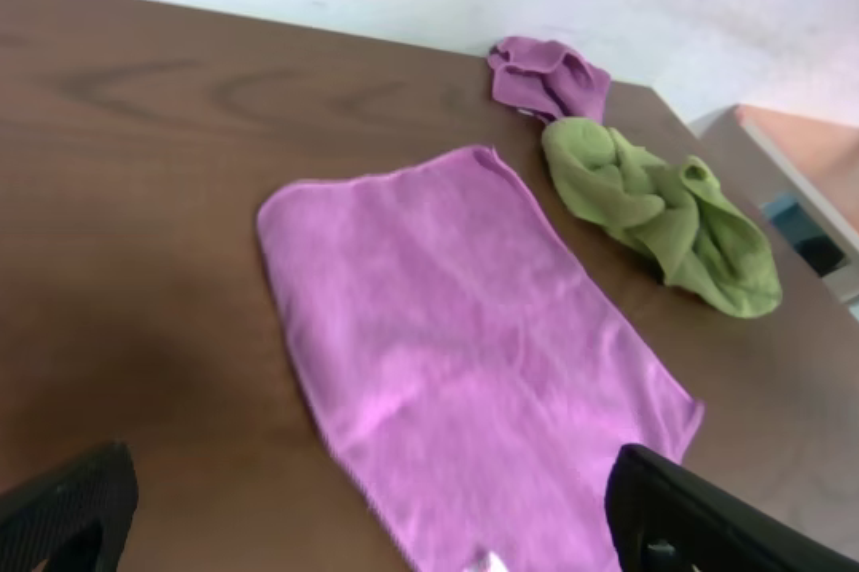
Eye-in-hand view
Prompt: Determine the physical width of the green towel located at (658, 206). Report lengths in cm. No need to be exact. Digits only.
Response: 11

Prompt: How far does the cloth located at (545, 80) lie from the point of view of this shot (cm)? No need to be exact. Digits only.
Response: 60

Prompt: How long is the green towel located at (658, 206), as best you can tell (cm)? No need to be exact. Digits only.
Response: 29

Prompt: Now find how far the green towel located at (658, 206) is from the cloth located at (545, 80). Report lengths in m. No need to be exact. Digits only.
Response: 0.21

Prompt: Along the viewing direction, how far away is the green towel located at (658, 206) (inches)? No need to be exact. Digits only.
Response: 19

